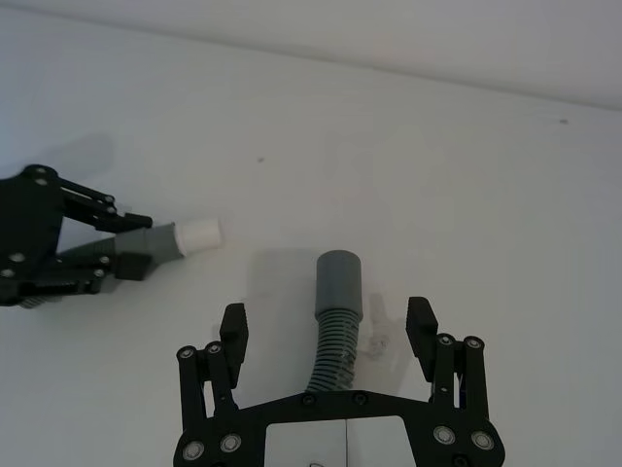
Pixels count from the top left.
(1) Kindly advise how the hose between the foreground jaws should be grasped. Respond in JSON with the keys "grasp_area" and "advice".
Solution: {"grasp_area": "the smooth grey end piece", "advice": "Close the jaws evenly on both sides with moderate force, and avoid crushing or sharply bending the flexible ribbed section."}
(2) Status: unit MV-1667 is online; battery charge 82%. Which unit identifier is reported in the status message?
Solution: MV-1667
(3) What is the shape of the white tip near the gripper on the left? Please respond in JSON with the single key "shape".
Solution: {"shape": "cylindrical"}
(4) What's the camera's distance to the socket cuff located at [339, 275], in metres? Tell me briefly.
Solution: About 0.239 meters.
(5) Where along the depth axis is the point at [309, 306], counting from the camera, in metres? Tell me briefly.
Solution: That's 0.261 meters.
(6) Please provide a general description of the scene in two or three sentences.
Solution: Two black mechanical grippers are positioned over a plain, pale surface. The gripper at the left holds a dark grey piece with a white tip, while a grey ribbed hose with a smooth end lies between the open jaws of the gripper in the foreground. A few small marks are visible on the otherwise bare surface.
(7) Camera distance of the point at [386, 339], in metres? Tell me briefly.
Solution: Approximately 0.251 meters.
